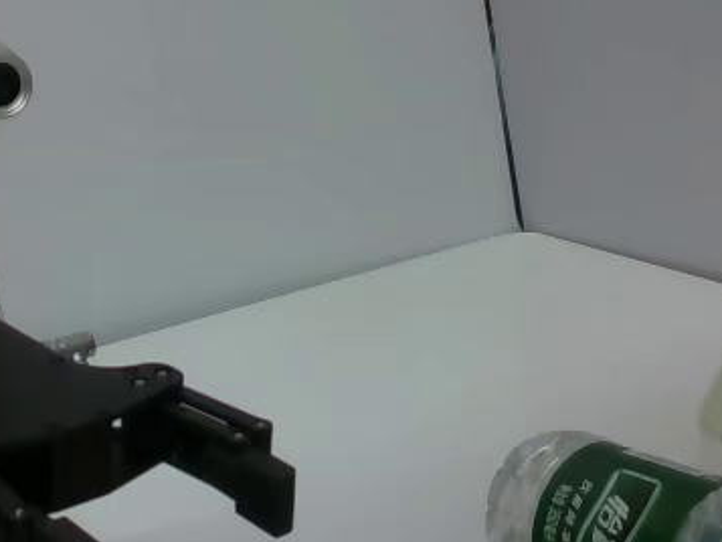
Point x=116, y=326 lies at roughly 863 millimeters from the camera.
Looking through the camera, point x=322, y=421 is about 647 millimeters away.
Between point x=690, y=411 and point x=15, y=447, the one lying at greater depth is point x=690, y=411.
